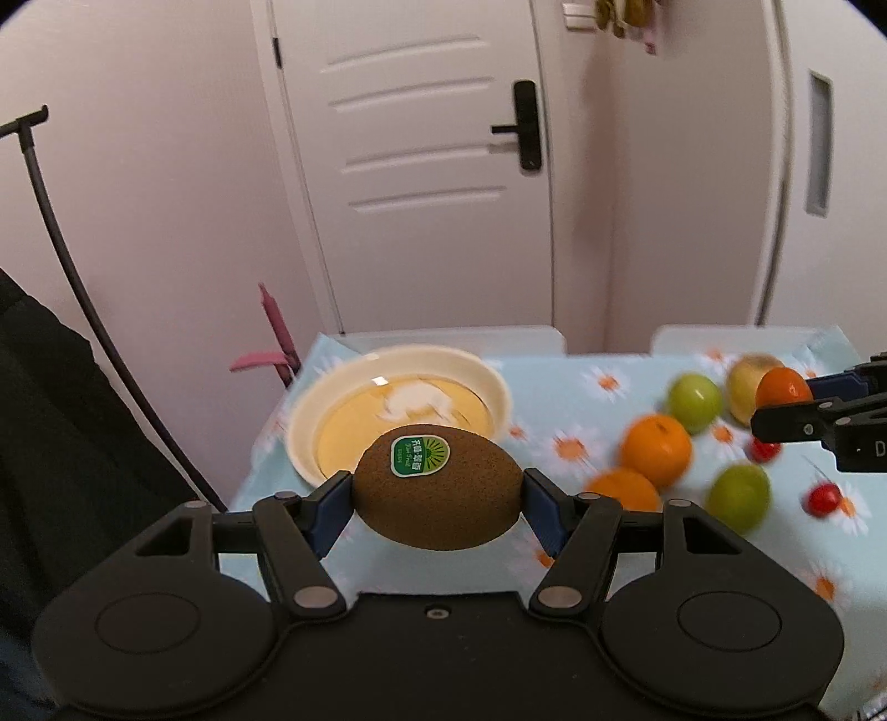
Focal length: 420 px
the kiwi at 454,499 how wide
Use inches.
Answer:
approximately 2.3 in
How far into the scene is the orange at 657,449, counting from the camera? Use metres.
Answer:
approximately 0.273 m
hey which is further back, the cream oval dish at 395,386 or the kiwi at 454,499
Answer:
the cream oval dish
